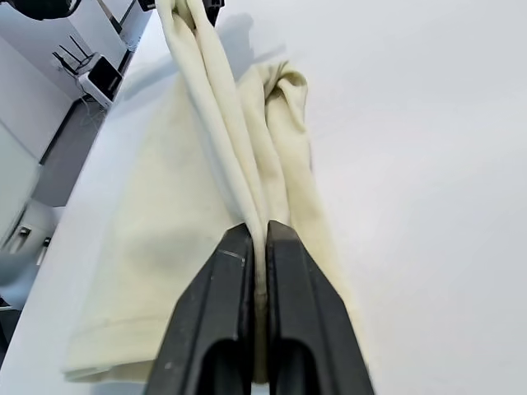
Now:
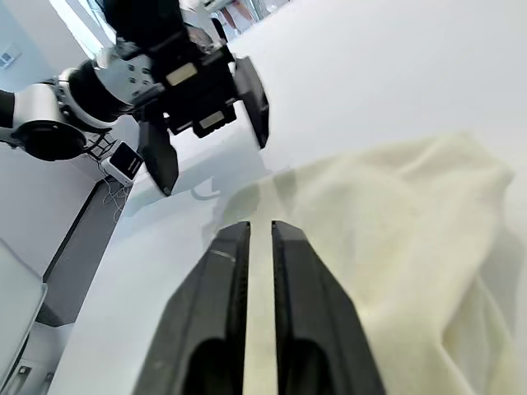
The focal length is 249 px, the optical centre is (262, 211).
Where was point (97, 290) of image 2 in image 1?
[88, 176]
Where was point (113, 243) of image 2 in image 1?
[100, 140]
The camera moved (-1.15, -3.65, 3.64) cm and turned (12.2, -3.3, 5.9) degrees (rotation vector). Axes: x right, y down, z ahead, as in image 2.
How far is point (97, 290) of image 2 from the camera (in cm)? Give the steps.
In image 1: (88, 176)
Lens distortion: small
Corrected for the turn = (88, 176) rotated by (-12.2, 3.3, -5.9) degrees = (109, 246)
Shift in y = 246 - 290 = -44 px
Pixels from centre = 246 - 211 = 35 px
Depth = (focal length * move down - pixels from centre * move ahead) / shift = (249 * (-3.65) - 35 * 3.64) / (-44) = (-908.85 - 127.4) / (-44) = -1036.25 / (-44) = 23.6 cm
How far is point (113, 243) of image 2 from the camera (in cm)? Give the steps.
In image 1: (100, 140)
Lens distortion: small
Corrected for the turn = (100, 140) rotated by (-12.2, 3.3, -5.9) degrees = (121, 211)
Shift in y = 211 - 243 = -32 px
Pixels from centre = 211 - 211 = 0 px
Depth = (focal length * move down - pixels from centre * move ahead) / shift = (249 * (-3.65) - 0 * 3.64) / (-32) = (-908.85 - 0) / (-32) = -908.85 / (-32) = 28.4 cm
